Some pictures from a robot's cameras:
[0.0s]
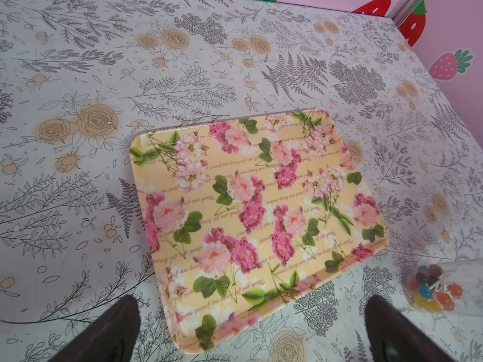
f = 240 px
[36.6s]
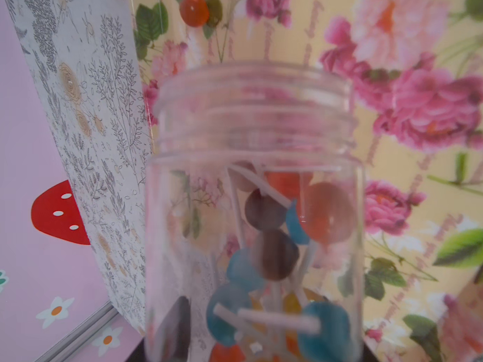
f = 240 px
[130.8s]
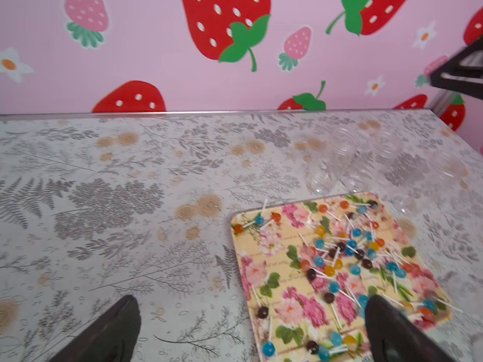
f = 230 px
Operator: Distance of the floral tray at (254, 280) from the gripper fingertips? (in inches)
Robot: 10.1 inches
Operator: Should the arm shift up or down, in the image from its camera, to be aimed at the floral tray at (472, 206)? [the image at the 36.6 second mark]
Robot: up
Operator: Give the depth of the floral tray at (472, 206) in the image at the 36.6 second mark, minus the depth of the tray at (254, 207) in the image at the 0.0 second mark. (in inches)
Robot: -7.4 inches
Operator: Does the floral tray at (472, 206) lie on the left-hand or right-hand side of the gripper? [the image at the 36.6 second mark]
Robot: right
